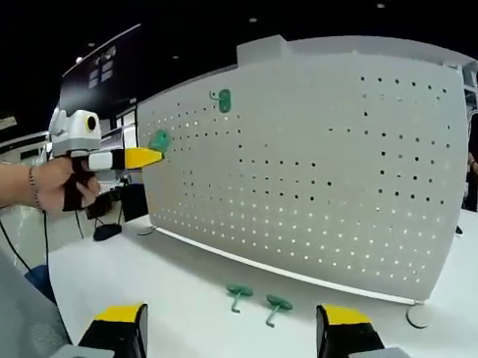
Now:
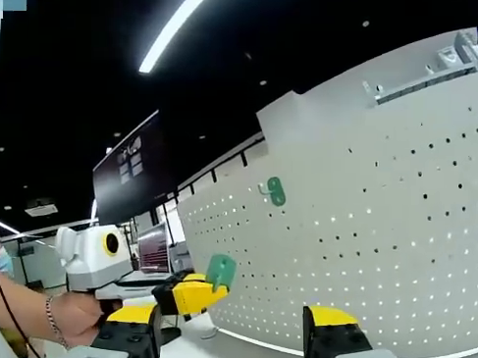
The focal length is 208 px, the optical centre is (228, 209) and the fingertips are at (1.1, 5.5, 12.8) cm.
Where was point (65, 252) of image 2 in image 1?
[55, 128]
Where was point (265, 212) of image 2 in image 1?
[211, 117]
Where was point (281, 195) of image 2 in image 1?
[227, 104]
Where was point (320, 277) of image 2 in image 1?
[258, 194]
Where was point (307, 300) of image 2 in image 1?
[245, 213]
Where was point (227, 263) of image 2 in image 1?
[166, 136]
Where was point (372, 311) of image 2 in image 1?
[301, 235]
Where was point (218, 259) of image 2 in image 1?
[160, 134]
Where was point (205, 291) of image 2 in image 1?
[149, 153]
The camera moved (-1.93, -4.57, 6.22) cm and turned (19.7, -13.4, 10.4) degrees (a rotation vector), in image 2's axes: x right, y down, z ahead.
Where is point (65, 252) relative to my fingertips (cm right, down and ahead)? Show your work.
Match in image 1: (55, 128)
Lens distortion: too large to triangulate
Depth by eye ≈ 17.0 cm
Right of the camera ≈ -17.7 cm
Down from the camera ≈ 4.6 cm
From the fingertips = (right, down, depth) - fingertips = (-17.7, 4.6, 17.0) - (1.1, 5.5, 12.8) = (-18.8, -0.9, 4.2) cm
Would closing now pinch that exact spot? no
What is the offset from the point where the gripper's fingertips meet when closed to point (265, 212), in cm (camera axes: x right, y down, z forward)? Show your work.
Match in image 1: (211, 117)
Lens distortion: too large to triangulate
Depth by eye ≈ 33.6 cm
Right of the camera = (x - centre x) * depth / focal length = (265 - 228) * 33.6 / 208 = 6.0 cm
Down from the camera = (y - centre y) * depth / focal length = (212 - 209) * 33.6 / 208 = 0.5 cm
From the fingertips = (right, down, depth) - fingertips = (6.0, 0.5, 33.6) - (1.1, 5.5, 12.8) = (4.9, -5.0, 20.8) cm
Would closing now pinch that exact spot? no
